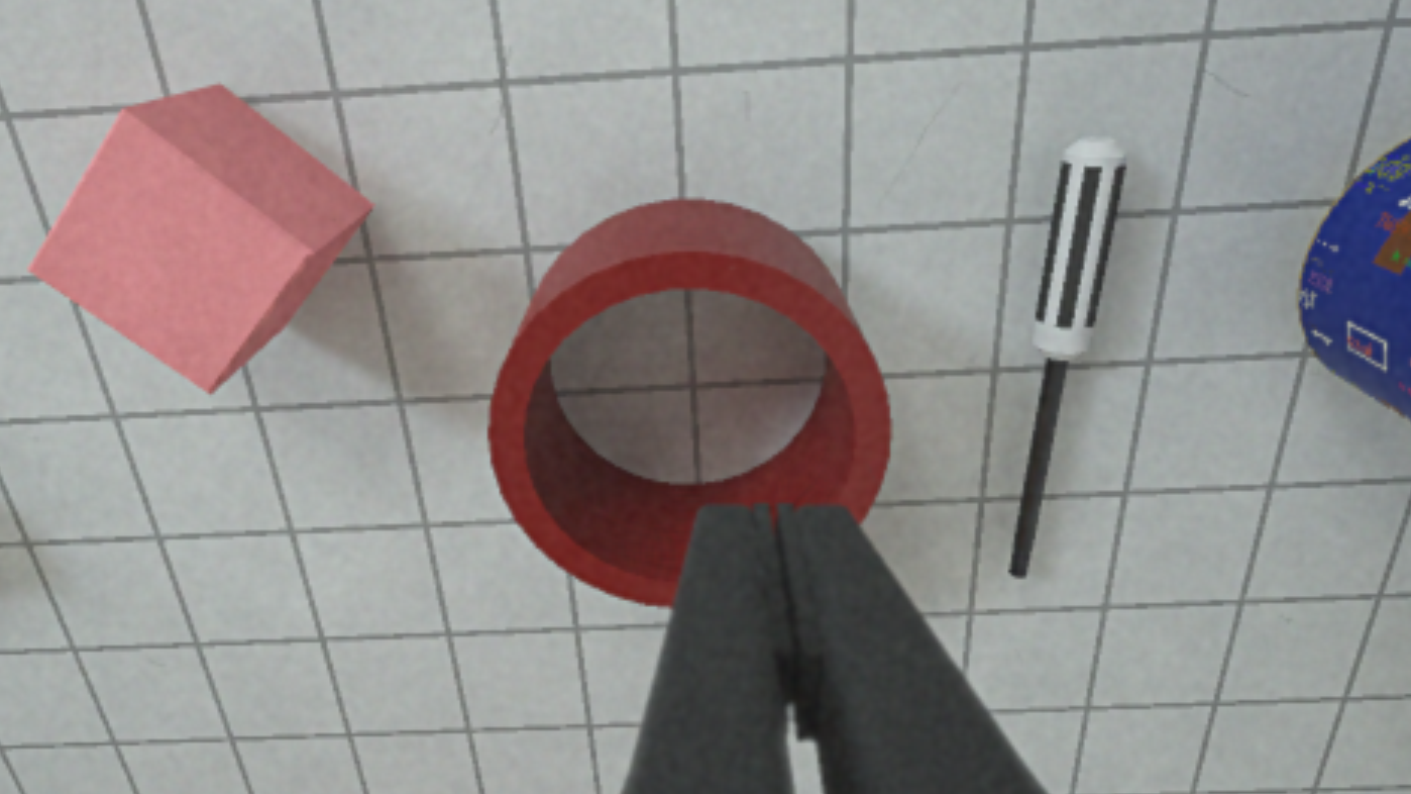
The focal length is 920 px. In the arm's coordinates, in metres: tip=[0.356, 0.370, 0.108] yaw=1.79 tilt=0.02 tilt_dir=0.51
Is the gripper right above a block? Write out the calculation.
Block: pixel (198, 231)
Going straight down, the gripper lands at: (722, 234)
Gap right in the picture ≈ -0.113 m
Gap up in the picture ≈ 0.014 m
Picture right, in the arm's axes = (cos(yaw), sin(yaw)) = (cos(1.79), sin(1.79)) = (-0.217, 0.976)
Picture up, in the arm's axes = (-sin(yaw), cos(yaw)) = (-0.976, -0.217)
Move = gap right × picture right + gap up × picture up = -0.113 × (-0.217, 0.976) + 0.014 × (-0.976, -0.217) = (0.011, -0.113) m
Goal = tip + move = (0.356, 0.370) + (0.011, -0.113) = (0.367, 0.257) m
Distance to move = √(0.011² + (-0.113)²) = 0.114 m
Lined up (within 0.02 m)? 0.114 ≥ 0.02, so no
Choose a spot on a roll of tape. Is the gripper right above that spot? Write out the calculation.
Roll of tape: pixel (640, 513)
Going straight down, the gripper lands at: (722, 234)
Gap right in the picture ≈ -0.023 m
Gap up in the picture ≈ -0.073 m
Picture right, in the arm's axes = (cos(yaw), sin(yaw)) = (cos(1.79), sin(1.79)) = (-0.217, 0.976)
Picture up, in the arm's axes = (-sin(yaw), cos(yaw)) = (-0.976, -0.217)
Move = gap right × picture right + gap up × picture up = -0.023 × (-0.217, 0.976) + (-0.073) × (-0.976, -0.217) = (0.076, -0.007) m
Goal = tip + move = (0.356, 0.370) + (0.076, -0.007) = (0.432, 0.363) m
Distance to move = √(0.076² + (-0.007)²) = 0.076 m
Lined up (within 0.02 m)? 0.076 ≥ 0.02, so no
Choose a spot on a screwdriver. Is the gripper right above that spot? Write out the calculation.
Screwdriver: pixel (1067, 304)
Going straight down, the gripper lands at: (722, 234)
Gap right in the picture ≈ 0.085 m
Gap up in the picture ≈ -0.016 m
Picture right, in the arm's axes = (cos(yaw), sin(yaw)) = (cos(1.79), sin(1.79)) = (-0.217, 0.976)
Picture up, in the arm's axes = (-sin(yaw), cos(yaw)) = (-0.976, -0.217)
Move = gap right × picture right + gap up × picture up = 0.085 × (-0.217, 0.976) + (-0.016) × (-0.976, -0.217) = (-0.003, 0.086) m
Goal = tip + move = (0.356, 0.370) + (-0.003, 0.086) = (0.353, 0.456) m
Distance to move = √((-0.003)² + 0.086²) = 0.086 m
Lined up (within 0.02 m)? 0.086 ≥ 0.02, so no
